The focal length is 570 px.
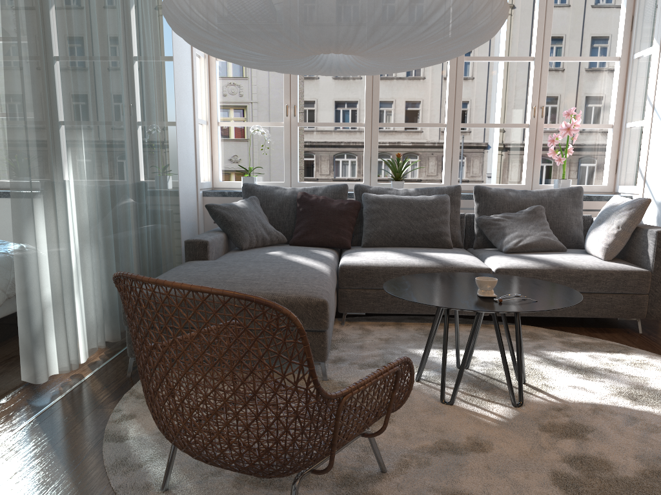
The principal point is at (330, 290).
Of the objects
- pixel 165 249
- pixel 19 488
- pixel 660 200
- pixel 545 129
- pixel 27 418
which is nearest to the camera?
pixel 19 488

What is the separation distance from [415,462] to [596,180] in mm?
52954

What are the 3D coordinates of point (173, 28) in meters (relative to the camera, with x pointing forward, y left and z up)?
(2.46, 0.68, 1.13)

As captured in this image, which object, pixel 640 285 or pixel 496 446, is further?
pixel 640 285

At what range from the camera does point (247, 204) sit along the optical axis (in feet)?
13.7

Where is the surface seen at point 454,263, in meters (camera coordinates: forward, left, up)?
(3.57, -0.77, 0.17)

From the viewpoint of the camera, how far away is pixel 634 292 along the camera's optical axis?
3500 mm

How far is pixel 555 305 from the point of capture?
2211mm

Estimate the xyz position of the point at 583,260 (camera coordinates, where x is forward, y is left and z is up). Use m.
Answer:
(3.65, -1.62, 0.19)

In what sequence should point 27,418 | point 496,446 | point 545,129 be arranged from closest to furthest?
point 496,446
point 27,418
point 545,129

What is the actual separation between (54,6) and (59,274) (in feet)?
3.67

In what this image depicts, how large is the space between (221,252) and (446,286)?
1787 millimetres

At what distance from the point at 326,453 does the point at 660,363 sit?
2288mm

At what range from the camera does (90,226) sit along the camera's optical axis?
273 centimetres

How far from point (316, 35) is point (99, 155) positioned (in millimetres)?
1321

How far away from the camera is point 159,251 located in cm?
369

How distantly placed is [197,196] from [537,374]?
9.63ft

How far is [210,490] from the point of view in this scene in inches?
68.9

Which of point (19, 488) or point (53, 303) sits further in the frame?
point (53, 303)

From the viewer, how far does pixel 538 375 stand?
2.77m

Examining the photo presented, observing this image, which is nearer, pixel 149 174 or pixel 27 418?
pixel 27 418

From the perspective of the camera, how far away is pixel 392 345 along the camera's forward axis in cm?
323

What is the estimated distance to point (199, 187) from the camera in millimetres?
4548
